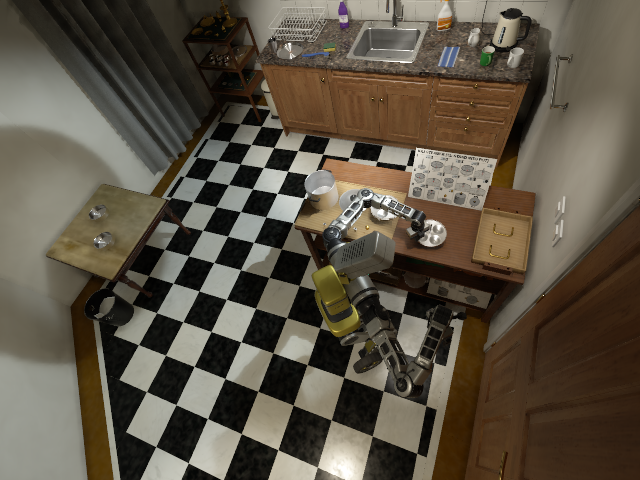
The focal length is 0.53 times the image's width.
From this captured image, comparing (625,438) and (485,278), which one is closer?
(625,438)

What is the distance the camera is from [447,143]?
3.02m

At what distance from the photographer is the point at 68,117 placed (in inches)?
109.18

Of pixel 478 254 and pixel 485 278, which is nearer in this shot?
pixel 478 254

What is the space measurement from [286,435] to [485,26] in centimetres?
327.6

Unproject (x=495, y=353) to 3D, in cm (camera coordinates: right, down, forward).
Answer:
(103.0, 66.6, 203.8)

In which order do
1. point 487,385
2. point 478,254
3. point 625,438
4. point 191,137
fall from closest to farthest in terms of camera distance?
point 625,438 < point 478,254 < point 487,385 < point 191,137

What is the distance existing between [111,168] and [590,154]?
3.52 m

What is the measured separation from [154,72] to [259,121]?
1.12 metres

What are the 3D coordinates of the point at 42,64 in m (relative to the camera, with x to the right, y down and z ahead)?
(-2.021, -1.278, 2.529)

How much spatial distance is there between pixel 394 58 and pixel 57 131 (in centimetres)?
267.4

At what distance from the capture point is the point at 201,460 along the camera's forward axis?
91.81 inches

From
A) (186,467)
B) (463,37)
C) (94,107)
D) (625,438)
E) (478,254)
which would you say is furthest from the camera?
(94,107)

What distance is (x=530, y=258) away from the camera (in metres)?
1.78

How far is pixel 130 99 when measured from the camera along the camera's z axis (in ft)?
10.09

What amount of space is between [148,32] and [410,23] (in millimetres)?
2341

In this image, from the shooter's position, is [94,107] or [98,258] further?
[94,107]

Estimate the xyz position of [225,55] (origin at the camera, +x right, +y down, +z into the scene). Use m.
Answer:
(-0.954, -1.863, 3.508)

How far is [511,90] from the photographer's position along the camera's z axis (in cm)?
242.6

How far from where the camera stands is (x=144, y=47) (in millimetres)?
3124

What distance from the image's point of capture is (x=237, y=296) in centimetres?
289.5

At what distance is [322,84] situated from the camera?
2971mm

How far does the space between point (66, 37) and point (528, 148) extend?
137.91 inches
